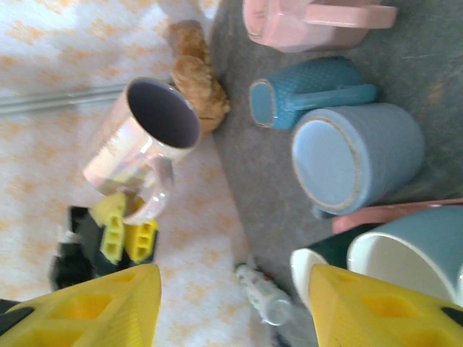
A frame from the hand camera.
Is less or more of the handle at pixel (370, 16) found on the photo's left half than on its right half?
less
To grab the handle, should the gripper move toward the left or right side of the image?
right
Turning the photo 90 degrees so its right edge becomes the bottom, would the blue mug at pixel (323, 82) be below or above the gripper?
below
